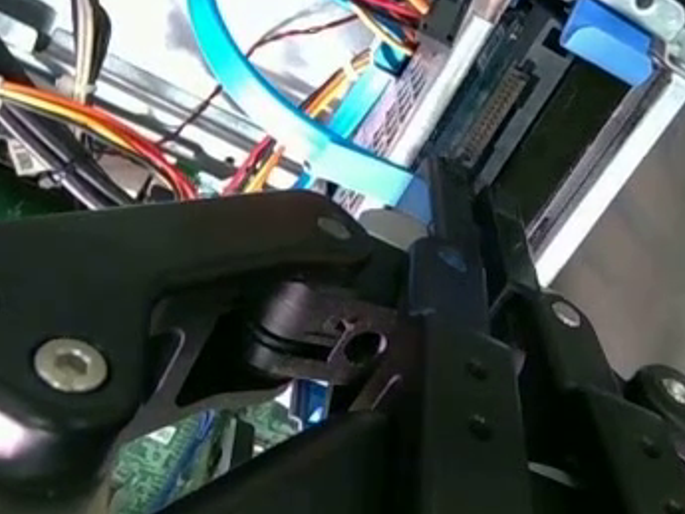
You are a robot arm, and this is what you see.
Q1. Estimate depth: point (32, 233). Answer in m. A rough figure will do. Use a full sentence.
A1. Point (32, 233) has a depth from the camera of 0.09 m.

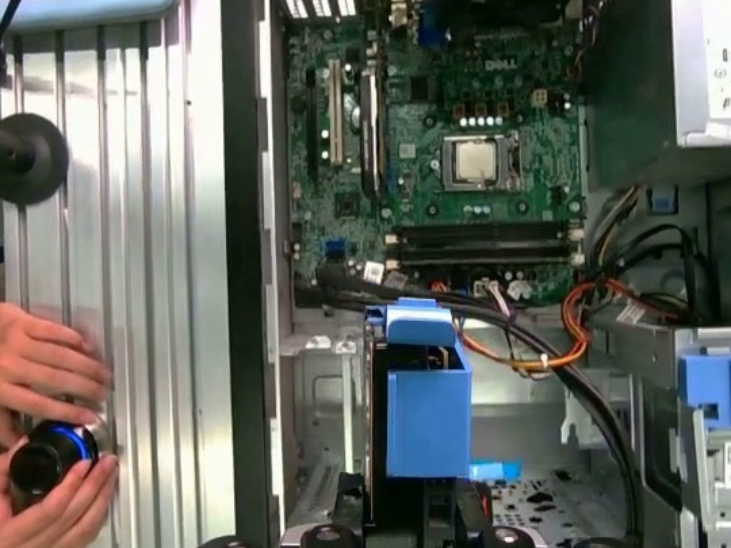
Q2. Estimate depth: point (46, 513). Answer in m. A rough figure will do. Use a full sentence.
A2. Point (46, 513) has a depth from the camera of 0.42 m.

